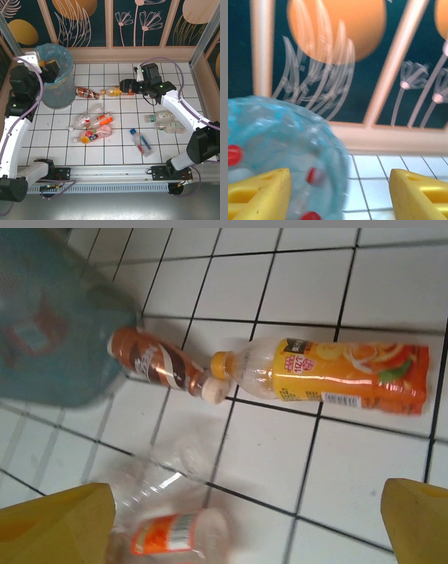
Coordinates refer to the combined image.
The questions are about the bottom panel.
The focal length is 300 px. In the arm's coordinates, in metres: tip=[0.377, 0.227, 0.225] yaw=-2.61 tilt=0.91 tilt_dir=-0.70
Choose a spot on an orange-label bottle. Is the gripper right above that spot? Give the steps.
Orange-label bottle: pixel (330, 373)
Where the gripper would land: (337, 499)
Offset right in the image ≈ 0.015 m, ignoring height (the point only appears left of the landing spot because of the viewpoint)
Offset up in the image ≈ 0.099 m
Image right, in the arm's axes = (cos(yaw), sin(yaw)) = (cos(-2.61), sin(-2.61)) = (-0.862, -0.507)
Image up, in the arm's axes = (-sin(yaw), cos(yaw)) = (0.507, -0.862)
Move = offset right × image right + offset up × image up = 0.015 × (-0.862, -0.507) + 0.099 × (0.507, -0.862) = (0.037, -0.093) m
New position = tip + move = (0.377, 0.227) + (0.037, -0.093) = (0.414, 0.134) m
Distance to move = √(0.037² + (-0.093)²) = 0.100 m
Lined up (within 0.02 m)? 0.100 ≥ 0.02, so no
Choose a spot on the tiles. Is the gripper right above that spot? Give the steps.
Tiles: pixel (374, 279)
Where the gripper would land: (337, 499)
Offset right in the image ≈ 0.071 m
Offset up in the image ≈ 0.219 m
Image right, in the arm's axes = (cos(yaw), sin(yaw)) = (cos(-2.61), sin(-2.61)) = (-0.862, -0.507)
Image up, in the arm's axes = (-sin(yaw), cos(yaw)) = (0.507, -0.862)
Move = offset right × image right + offset up × image up = 0.071 × (-0.862, -0.507) + 0.219 × (0.507, -0.862) = (0.050, -0.225) m
New position = tip + move = (0.377, 0.227) + (0.050, -0.225) = (0.427, 0.002) m
Distance to move = √(0.050² + (-0.225)²) = 0.230 m
Lined up (within 0.02 m)? 0.230 ≥ 0.02, so no
